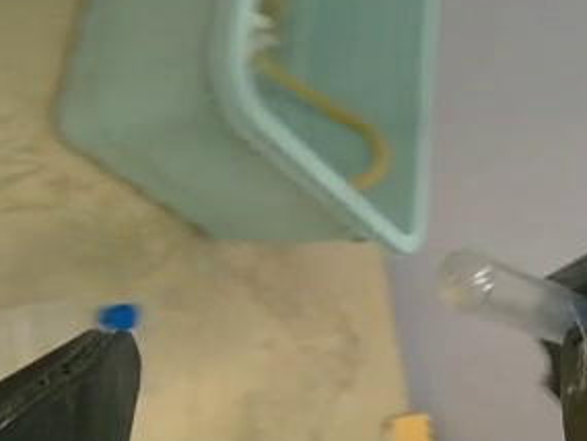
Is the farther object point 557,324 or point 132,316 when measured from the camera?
point 132,316

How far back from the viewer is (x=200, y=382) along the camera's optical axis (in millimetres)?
591

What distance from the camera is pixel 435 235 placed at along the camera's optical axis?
832mm

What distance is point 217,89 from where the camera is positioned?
0.417 metres

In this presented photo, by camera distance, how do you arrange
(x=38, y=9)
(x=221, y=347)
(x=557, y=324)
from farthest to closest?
1. (x=221, y=347)
2. (x=38, y=9)
3. (x=557, y=324)

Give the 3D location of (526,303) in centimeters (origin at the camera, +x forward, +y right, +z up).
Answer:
(19.5, 5.2, -1.9)

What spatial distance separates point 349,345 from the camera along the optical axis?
30.27 inches

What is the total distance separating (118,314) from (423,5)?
307 mm

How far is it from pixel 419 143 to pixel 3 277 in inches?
10.72

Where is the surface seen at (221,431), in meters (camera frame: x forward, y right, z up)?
(0.604, -0.046, -0.140)

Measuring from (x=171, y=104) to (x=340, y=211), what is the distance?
0.112 metres

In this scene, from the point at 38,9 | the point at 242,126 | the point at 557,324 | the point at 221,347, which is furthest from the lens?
the point at 221,347

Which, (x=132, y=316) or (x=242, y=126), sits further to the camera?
(x=132, y=316)

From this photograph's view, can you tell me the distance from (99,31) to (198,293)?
0.187m

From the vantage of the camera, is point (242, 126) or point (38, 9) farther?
point (38, 9)

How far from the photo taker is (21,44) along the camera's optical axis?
500 millimetres

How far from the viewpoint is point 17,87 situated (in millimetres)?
494

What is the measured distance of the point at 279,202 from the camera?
515mm

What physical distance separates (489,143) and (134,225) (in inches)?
14.49

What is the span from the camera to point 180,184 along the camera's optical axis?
1.741ft

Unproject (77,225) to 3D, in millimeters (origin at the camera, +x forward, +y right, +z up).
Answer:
(519, -121, -2)

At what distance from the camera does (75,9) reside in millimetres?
538

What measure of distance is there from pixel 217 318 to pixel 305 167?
19.9 cm
